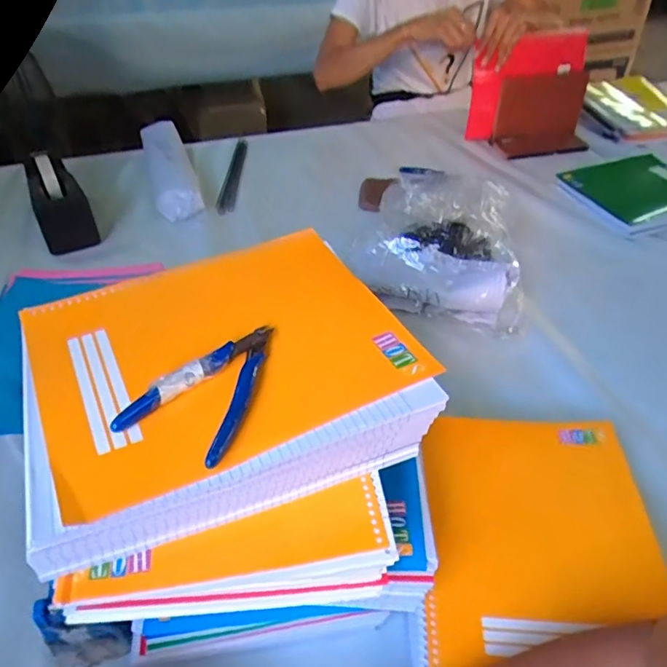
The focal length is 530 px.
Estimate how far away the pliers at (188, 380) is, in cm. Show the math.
Opposite edges: (262, 326), (208, 468)
Physical size across the line of sight ≈ 10.0 cm
Size in pixels = √((262 - 208)² + (468 - 326)²) = 152 px
Depth = focal length · physical size / size in pixels = 530 · 10.0 / 152 = 34.9 cm
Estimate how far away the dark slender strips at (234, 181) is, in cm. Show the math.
Opposite edges: (242, 139), (223, 214)
Physical size across the line of sight ≈ 15.0 cm
Size in pixels = √((242 - 223)² + (214 - 139)²) = 77 px
Depth = focal length · physical size / size in pixels = 530 · 15.0 / 77 = 103.2 cm
